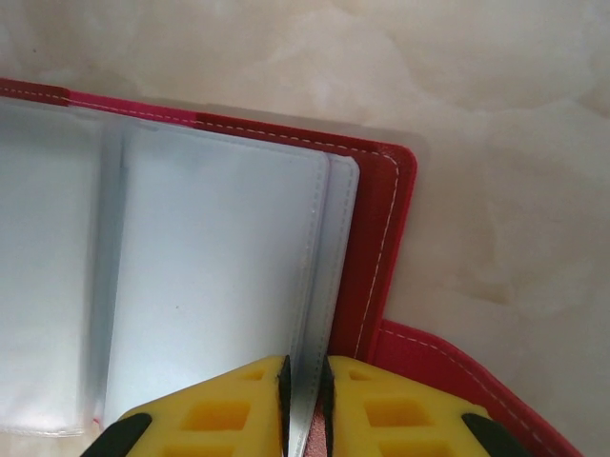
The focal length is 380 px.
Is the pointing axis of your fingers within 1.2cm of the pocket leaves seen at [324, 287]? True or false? False.
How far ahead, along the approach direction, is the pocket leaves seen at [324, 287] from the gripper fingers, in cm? 0.6cm.
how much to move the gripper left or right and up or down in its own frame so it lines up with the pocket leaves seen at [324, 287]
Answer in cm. 0.4cm right, 2.2cm up.
